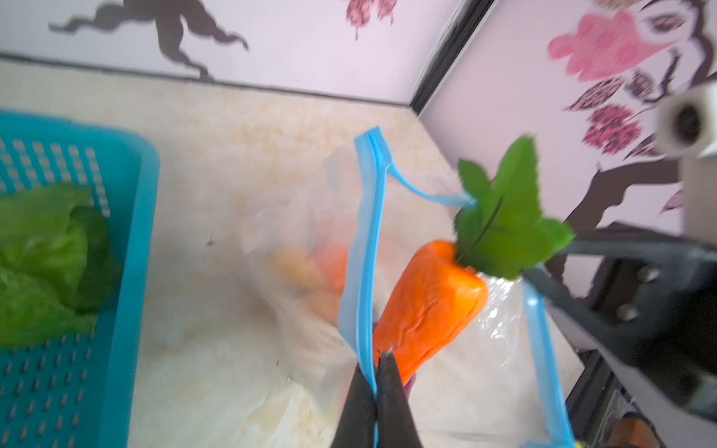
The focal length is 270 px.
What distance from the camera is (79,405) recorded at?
9.32 inches

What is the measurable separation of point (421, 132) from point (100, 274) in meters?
0.67

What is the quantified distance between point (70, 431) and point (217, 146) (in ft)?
1.08

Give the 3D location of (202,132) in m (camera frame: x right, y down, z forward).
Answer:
(-0.239, -0.134, 0.427)

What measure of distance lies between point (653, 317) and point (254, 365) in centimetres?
32.5

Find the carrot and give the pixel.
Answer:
(429,306)

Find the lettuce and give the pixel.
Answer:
(34, 256)

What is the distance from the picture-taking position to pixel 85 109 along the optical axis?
369 millimetres

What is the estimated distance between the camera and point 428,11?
61.7 cm

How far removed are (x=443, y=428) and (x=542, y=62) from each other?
66.5 centimetres

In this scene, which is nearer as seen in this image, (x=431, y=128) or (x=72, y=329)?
(x=72, y=329)

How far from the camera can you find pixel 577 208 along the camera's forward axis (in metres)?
0.54

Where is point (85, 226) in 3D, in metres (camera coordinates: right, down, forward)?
(-0.234, 0.002, 0.245)

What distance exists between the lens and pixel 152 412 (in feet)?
0.83

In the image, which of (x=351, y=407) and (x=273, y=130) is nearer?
(x=351, y=407)

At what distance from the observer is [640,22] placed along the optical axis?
420 mm

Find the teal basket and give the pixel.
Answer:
(129, 239)

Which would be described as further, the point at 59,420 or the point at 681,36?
the point at 681,36

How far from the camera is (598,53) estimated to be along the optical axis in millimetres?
469

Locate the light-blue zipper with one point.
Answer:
(361, 256)

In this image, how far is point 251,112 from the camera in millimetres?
491
